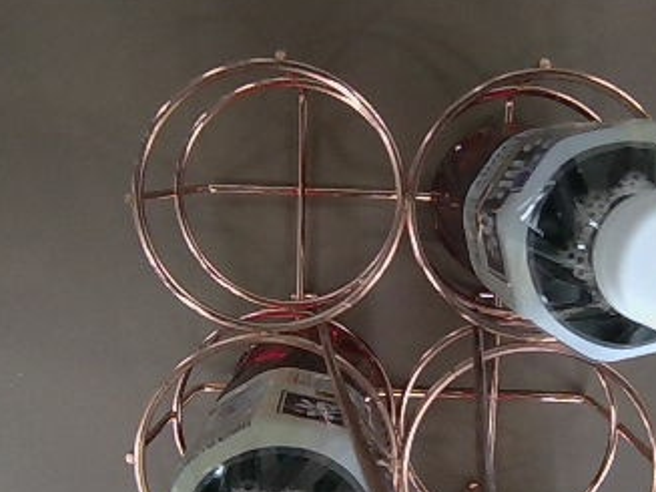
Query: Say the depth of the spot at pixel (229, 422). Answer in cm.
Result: ~27.5 centimetres
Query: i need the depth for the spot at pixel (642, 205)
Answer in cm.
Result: ~19.7 centimetres
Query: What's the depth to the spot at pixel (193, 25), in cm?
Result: ~41.3 centimetres
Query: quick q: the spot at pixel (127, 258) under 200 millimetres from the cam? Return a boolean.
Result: false
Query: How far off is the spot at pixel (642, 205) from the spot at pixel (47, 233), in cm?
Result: ~29.5 centimetres
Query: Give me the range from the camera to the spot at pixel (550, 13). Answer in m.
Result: ~0.400 metres
